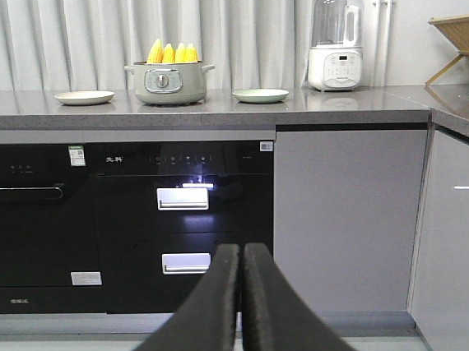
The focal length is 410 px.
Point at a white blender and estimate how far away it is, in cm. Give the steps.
Pixel: (335, 57)
Opposite edges: (312, 41), (361, 42)
Size in the image = sqrt((361 - 312)**2 + (42 - 41)**2) = 49 px
Real size ~ 20.1 cm
Distance from the camera = focal length * real size / size in the image = 410 * 20.1 / 49 = 168.2 cm
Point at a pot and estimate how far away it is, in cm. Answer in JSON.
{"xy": [163, 84], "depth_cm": 132.5}
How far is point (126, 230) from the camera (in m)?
1.323
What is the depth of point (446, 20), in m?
1.537
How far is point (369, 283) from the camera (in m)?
1.396
